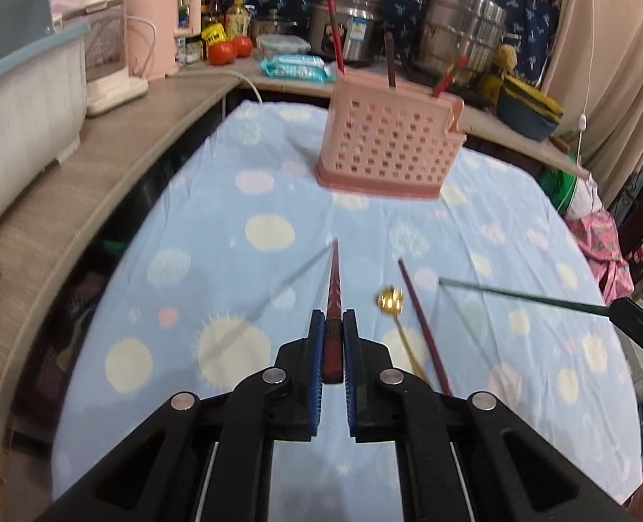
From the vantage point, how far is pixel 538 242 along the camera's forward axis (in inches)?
15.38

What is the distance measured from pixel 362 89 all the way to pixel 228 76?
15.73 inches

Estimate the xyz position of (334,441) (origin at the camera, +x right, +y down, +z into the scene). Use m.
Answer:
(0.008, 0.133, 0.191)

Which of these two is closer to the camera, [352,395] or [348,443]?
[352,395]

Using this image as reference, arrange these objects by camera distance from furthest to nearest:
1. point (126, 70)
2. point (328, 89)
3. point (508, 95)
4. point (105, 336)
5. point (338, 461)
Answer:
point (508, 95), point (328, 89), point (126, 70), point (105, 336), point (338, 461)

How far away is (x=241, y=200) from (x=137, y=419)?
25.5 centimetres

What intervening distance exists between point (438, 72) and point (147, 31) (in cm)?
79.3

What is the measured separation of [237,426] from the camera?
5.7 centimetres

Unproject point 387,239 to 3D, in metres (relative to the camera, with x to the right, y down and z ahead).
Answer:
(0.075, -0.024, 0.332)

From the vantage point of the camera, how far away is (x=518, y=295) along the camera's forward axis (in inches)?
12.01

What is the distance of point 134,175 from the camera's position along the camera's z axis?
0.284 metres

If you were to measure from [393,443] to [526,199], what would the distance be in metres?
0.520

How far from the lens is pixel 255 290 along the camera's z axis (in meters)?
0.263

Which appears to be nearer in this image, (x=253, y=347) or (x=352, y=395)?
(x=352, y=395)

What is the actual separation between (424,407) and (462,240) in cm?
33.8

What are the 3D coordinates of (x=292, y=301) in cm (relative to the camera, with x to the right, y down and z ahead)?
(-2.5, 3.6, 26.3)

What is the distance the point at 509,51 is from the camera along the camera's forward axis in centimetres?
68.1

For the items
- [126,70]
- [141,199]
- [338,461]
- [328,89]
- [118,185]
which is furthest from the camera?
[328,89]

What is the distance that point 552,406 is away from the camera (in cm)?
21.6

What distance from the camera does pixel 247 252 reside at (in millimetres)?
288

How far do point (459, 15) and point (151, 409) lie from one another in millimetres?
1018

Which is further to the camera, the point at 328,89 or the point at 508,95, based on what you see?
the point at 508,95

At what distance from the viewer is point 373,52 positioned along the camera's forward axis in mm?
802
